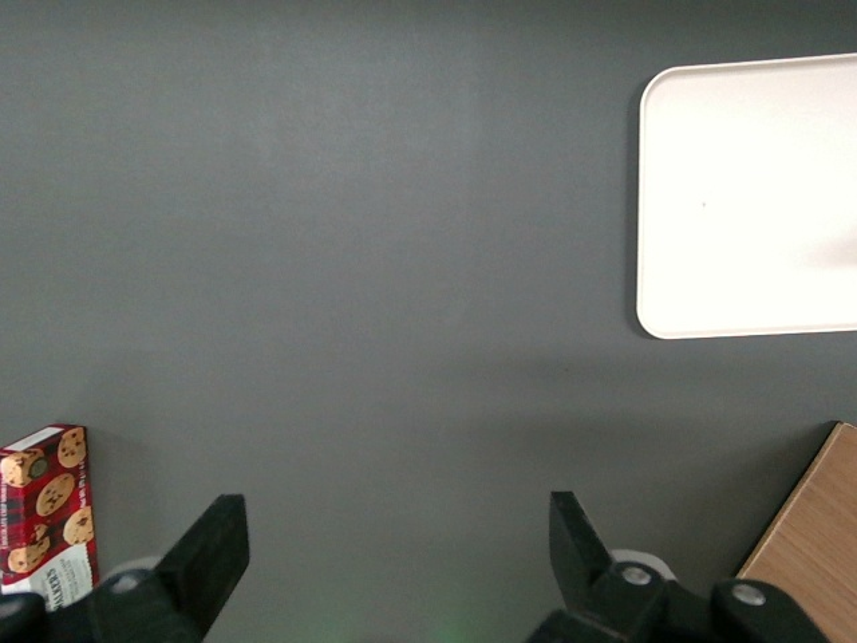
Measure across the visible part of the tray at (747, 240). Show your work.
Physical span ≈ 26.6 cm
Opposite edges: (747, 63), (747, 334)
Span in the image = 334 − 63 = 271 px
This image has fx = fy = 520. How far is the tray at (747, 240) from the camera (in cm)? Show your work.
Distance = focal length × physical span ÷ span in the image = 520 × 26.6 ÷ 271 = 51.0 cm
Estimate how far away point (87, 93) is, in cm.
52.9
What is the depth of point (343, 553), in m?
0.626
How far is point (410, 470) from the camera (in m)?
0.599
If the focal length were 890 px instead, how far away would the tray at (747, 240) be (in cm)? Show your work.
Distance = focal length × physical span ÷ span in the image = 890 × 26.6 ÷ 271 = 87.4 cm
